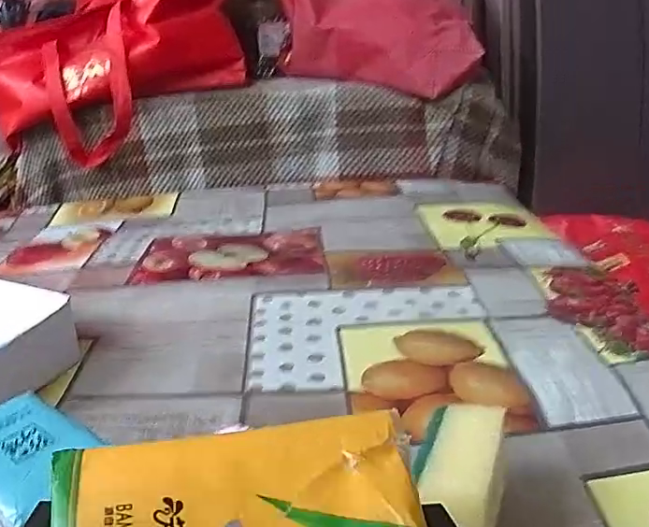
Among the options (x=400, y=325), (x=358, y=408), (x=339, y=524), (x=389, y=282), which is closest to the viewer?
(x=339, y=524)

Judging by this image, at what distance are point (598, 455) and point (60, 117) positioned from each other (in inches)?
30.15

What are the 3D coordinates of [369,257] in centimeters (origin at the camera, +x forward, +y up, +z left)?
(48.2, 0.5, -3.8)

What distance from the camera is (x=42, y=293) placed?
32.9cm

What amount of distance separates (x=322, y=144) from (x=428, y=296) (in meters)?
0.429

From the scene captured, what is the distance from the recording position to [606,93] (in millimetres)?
750

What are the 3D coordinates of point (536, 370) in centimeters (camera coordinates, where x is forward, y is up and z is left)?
(31.3, -5.7, -12.3)

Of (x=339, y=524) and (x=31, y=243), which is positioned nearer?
(x=339, y=524)

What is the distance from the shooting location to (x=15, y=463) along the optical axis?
173 mm

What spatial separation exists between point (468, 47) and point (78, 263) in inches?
21.46

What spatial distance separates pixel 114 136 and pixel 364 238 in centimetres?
41.2

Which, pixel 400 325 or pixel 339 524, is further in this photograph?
pixel 400 325

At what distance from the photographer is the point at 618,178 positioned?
31.10 inches

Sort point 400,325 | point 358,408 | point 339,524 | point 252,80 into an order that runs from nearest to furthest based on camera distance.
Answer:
point 339,524, point 358,408, point 400,325, point 252,80

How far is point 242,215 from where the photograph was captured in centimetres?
61.5

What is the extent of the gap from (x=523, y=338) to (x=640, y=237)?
492 mm

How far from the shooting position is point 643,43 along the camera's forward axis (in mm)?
721

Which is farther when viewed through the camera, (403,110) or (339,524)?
(403,110)

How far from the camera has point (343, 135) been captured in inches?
30.66

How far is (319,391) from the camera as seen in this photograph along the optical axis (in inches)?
12.03

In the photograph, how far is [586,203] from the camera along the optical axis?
802 millimetres

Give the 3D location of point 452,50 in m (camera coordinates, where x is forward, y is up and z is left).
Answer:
(0.709, 0.280, -0.171)

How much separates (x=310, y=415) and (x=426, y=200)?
0.391m
